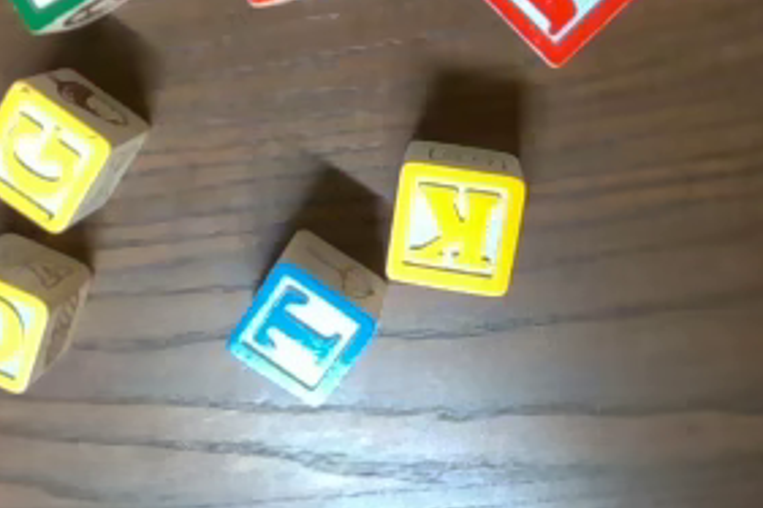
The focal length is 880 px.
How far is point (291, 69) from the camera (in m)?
0.24
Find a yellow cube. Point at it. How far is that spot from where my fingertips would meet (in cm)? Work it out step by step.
Where the fingertips would meet: at (328, 506), depth ~ 9.5 cm
Yellow cube: at (63, 137), depth ~ 22.3 cm
Ahead = object depth - fingertip depth = 22.3 - 9.5 = 12.8 cm
Right of the fingertips ~ -6.7 cm
Down from the fingertips ~ -4.6 cm
Distance = sqrt(ahead**2 + right**2 + down**2) = sqrt(12.8**2 + (-6.7)**2 + (-4.6)**2) = 15.2 cm
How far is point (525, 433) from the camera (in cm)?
25.5
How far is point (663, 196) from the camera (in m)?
0.23
